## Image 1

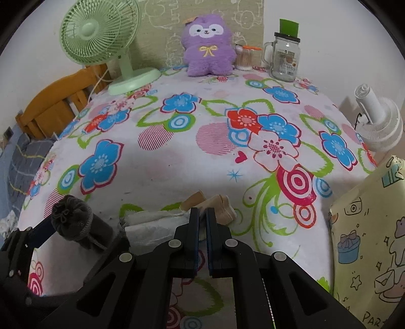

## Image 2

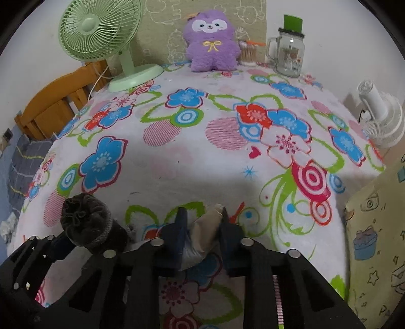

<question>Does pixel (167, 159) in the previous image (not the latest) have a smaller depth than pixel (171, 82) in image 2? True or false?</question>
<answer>True.</answer>
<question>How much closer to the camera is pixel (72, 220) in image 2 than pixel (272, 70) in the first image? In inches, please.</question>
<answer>9.9 inches.</answer>
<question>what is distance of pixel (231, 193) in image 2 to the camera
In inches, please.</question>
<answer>About 5.5 inches.</answer>
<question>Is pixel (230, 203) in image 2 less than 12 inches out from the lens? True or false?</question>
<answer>True.</answer>
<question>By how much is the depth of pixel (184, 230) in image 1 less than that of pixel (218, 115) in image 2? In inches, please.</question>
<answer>4.7 inches.</answer>
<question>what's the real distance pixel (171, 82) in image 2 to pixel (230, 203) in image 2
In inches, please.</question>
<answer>About 12.0 inches.</answer>
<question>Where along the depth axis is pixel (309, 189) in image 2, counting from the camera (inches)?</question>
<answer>About 5.2 inches.</answer>
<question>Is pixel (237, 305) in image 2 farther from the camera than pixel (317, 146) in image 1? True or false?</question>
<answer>False.</answer>
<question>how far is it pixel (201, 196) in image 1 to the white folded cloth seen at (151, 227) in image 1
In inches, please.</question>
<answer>About 2.1 inches.</answer>
